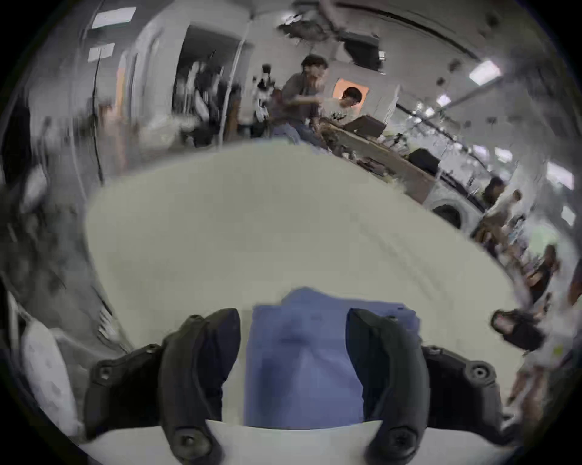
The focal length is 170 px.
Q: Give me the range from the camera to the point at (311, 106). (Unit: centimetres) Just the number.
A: 128
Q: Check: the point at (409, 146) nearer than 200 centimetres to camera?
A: yes
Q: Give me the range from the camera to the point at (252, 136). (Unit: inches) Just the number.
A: 122
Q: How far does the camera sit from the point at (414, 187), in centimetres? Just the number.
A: 124
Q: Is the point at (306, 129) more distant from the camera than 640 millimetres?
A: yes
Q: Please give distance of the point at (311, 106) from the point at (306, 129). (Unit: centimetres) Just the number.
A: 23
